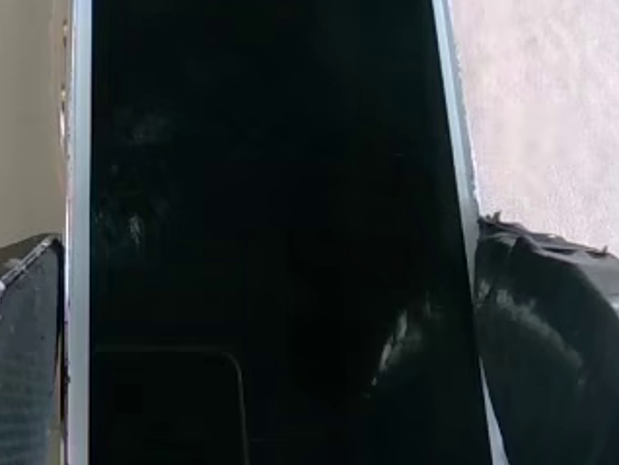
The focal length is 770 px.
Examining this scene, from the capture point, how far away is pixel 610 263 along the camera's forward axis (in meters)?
0.08

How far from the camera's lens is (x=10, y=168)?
104 mm

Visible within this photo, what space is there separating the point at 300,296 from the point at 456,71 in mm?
40

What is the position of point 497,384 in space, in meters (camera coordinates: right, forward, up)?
(0.021, 0.094, -0.018)

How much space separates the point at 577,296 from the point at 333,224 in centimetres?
3.2

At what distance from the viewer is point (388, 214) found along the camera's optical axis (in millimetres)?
101

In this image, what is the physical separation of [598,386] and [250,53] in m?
0.06

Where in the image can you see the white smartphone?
[271,253]

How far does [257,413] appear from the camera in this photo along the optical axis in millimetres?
91

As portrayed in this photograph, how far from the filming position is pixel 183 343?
0.09 metres

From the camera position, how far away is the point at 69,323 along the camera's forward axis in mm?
89

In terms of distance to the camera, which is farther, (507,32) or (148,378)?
(507,32)

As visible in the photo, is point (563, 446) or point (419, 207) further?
point (419, 207)

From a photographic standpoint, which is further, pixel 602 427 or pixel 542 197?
pixel 542 197

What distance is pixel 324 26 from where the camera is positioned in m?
0.11

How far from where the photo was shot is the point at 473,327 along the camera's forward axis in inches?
3.90

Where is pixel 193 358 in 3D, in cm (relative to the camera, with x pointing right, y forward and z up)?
(-1.4, 9.1, -1.5)
